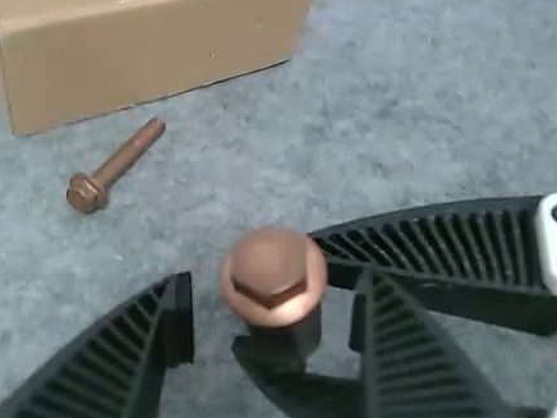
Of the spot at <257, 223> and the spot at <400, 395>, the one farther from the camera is the spot at <257, 223>.
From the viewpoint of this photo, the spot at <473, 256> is 144 mm away.
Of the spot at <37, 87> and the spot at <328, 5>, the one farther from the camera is the spot at <328, 5>.
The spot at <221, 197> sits 289 mm from the camera.
